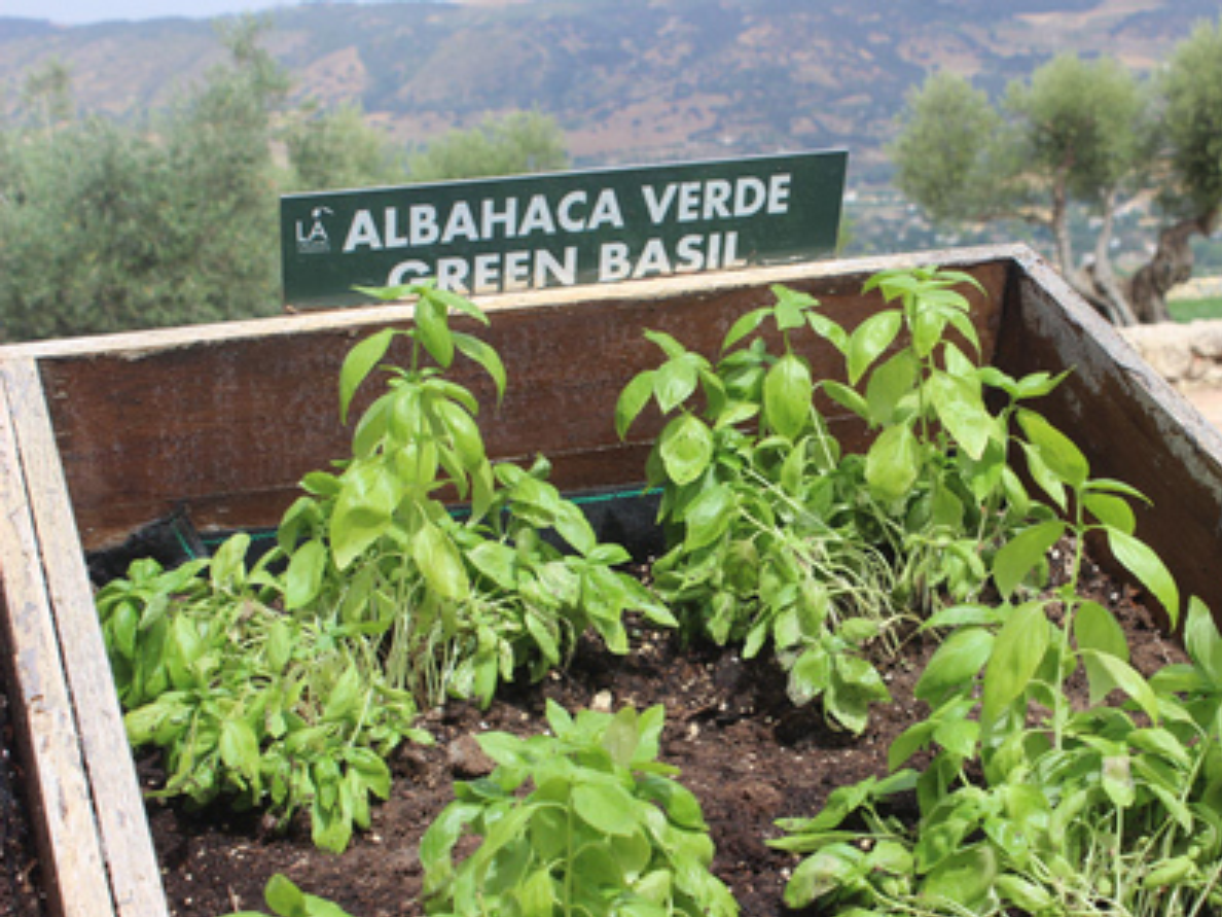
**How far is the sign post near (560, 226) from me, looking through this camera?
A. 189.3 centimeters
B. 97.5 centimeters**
A. 189.3 centimeters

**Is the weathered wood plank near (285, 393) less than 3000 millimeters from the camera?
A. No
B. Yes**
B. Yes

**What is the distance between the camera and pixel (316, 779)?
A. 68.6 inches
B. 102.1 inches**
A. 68.6 inches

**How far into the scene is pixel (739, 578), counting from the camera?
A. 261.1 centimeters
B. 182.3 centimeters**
B. 182.3 centimeters

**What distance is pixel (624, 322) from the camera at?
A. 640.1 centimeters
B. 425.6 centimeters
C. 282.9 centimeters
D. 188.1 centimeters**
D. 188.1 centimeters

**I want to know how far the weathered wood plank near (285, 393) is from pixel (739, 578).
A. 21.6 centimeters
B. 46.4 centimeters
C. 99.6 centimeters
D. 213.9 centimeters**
B. 46.4 centimeters

